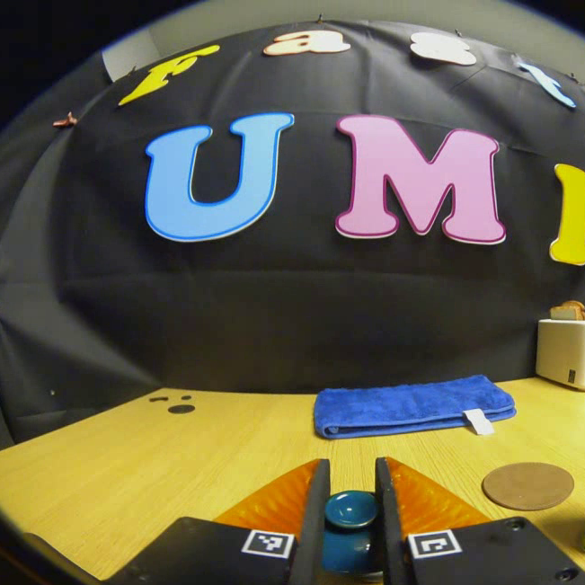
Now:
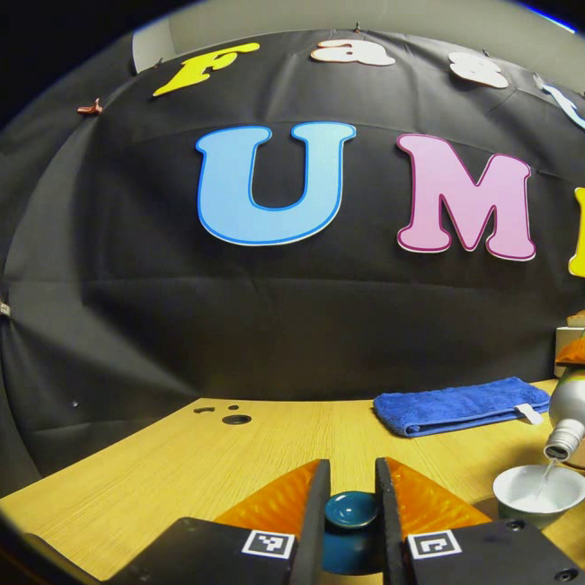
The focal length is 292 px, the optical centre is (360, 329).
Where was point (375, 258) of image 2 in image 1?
[315, 247]
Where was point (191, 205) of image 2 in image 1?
[141, 206]
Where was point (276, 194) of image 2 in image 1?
[213, 189]
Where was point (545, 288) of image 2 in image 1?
[521, 276]
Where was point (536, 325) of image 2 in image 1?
[513, 318]
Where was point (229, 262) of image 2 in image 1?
[175, 258]
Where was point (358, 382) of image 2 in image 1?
[312, 375]
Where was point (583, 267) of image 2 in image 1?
[568, 252]
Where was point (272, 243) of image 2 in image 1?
[209, 238]
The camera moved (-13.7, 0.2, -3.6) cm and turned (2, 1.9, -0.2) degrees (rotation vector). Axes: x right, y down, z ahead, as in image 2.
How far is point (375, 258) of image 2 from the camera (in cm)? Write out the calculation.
Same point in image 1: (315, 247)
Lens distortion: too large to triangulate
Depth ≈ 57.0 cm
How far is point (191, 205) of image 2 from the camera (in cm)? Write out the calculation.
Same point in image 1: (141, 206)
Lens distortion: too large to triangulate
Depth ≈ 47.0 cm
